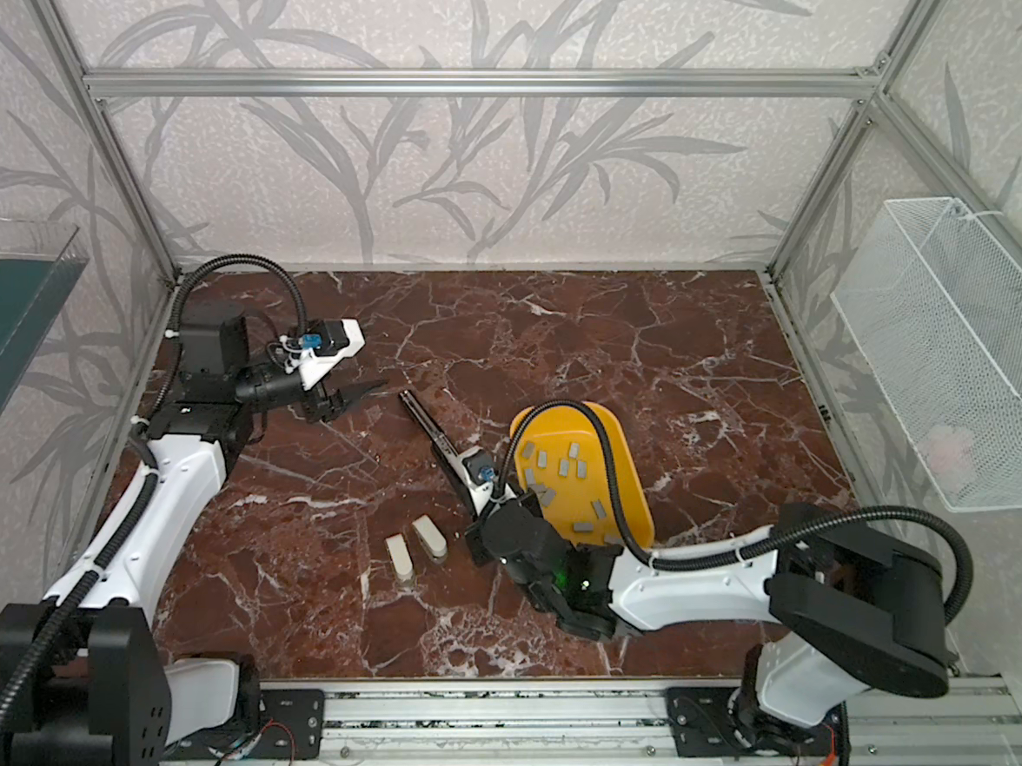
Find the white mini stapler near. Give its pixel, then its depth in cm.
(397, 545), 86.6 cm
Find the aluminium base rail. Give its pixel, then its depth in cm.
(365, 726), 76.8 cm
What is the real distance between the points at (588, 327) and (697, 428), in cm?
25.4
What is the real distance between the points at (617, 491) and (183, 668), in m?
0.439
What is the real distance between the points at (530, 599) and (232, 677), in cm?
31.3
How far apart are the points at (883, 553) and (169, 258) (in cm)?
118.1
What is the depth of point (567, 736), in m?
0.751
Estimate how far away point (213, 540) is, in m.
0.903
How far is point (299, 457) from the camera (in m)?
0.985
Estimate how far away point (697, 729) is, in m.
0.747
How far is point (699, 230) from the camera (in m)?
1.226
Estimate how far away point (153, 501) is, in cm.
50.8
